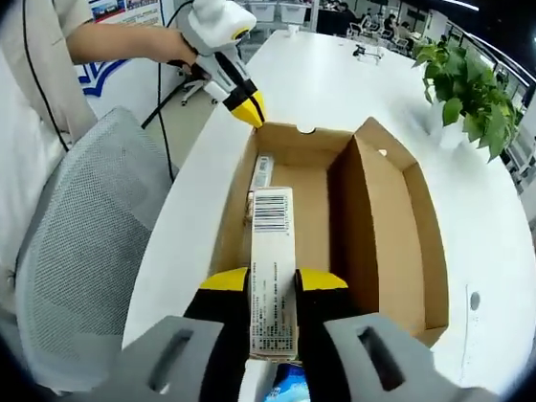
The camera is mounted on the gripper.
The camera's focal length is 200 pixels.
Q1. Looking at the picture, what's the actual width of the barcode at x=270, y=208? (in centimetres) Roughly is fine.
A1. 2 centimeters

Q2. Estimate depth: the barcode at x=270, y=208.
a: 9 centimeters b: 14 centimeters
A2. b

